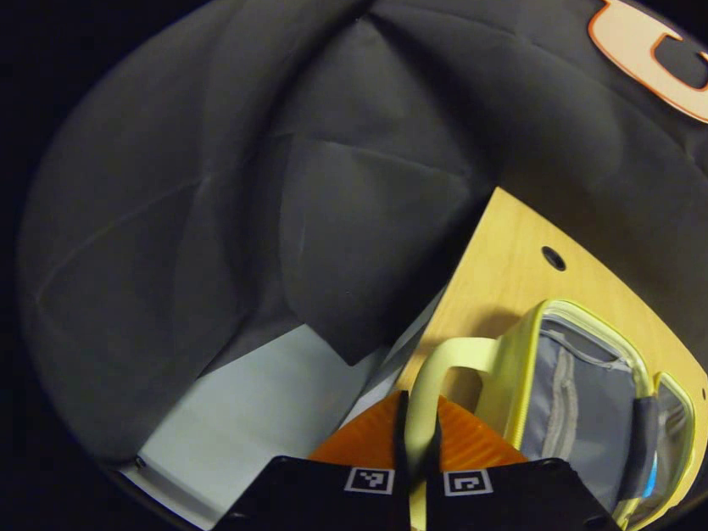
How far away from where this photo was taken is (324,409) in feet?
2.594

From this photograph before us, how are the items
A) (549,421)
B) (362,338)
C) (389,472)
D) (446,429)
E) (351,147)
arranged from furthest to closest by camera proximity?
(362,338)
(351,147)
(549,421)
(446,429)
(389,472)

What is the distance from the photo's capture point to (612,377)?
16.4cm

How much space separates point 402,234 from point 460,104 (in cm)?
35.2

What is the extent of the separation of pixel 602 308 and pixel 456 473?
0.477m

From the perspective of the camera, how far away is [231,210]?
475 mm

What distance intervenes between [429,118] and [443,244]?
1.099 ft

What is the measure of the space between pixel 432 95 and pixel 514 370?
499mm

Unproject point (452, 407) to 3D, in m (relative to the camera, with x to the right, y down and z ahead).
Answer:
(0.044, 0.079, 0.108)

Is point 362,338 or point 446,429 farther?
point 362,338

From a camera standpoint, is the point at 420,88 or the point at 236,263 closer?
the point at 420,88

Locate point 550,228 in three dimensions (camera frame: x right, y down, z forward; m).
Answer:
(0.390, -0.093, 0.439)

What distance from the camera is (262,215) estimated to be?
57.2 centimetres

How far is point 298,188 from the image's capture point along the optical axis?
56.8 cm

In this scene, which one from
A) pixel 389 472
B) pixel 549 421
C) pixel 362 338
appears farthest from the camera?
pixel 362 338

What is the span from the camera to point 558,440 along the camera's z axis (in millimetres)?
124

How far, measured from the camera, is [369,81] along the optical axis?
0.386 meters

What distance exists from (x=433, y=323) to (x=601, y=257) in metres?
0.489

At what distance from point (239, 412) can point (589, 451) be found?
91.3cm

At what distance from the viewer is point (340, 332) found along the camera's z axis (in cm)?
91.3

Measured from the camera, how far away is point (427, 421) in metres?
0.096

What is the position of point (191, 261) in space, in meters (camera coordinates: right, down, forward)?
(-0.316, -0.013, 0.454)

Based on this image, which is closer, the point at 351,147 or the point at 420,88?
the point at 420,88
